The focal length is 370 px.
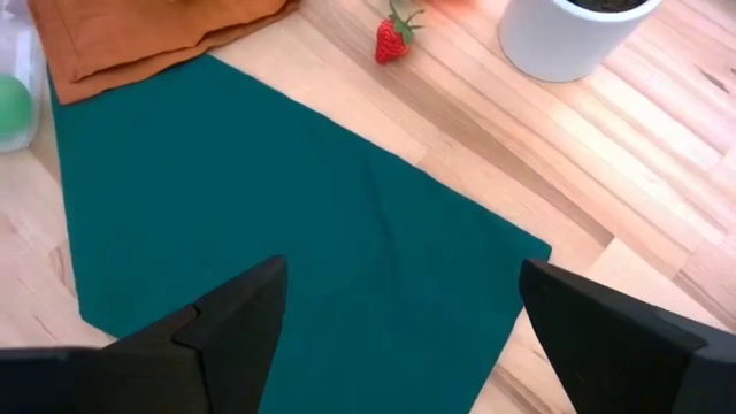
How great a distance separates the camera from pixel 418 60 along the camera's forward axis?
0.327m

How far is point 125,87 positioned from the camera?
0.324 meters

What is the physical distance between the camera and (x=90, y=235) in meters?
0.295

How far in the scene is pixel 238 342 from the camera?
7.3 cm

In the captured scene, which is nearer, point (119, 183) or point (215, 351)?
point (215, 351)

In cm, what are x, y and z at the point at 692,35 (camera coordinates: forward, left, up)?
(32.5, -28.7, 15.3)

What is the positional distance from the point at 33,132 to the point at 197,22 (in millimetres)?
168

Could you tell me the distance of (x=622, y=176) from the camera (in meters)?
0.298

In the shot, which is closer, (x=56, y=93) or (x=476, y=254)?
(x=476, y=254)

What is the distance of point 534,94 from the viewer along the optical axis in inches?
12.46

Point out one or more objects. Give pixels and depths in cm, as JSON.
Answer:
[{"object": "green cloth", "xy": [288, 230], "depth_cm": 29.2}, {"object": "strawberry", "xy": [392, 37], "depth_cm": 30.3}]

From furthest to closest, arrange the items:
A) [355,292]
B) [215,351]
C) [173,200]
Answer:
[173,200]
[355,292]
[215,351]

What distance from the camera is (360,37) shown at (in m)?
0.334

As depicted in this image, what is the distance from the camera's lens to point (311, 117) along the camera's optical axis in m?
0.315

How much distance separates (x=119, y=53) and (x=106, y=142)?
79mm

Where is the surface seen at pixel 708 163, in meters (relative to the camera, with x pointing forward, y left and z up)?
(0.298, -0.277, 0.037)

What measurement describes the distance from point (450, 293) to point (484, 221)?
0.062 metres

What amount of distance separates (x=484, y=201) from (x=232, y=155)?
0.682 ft
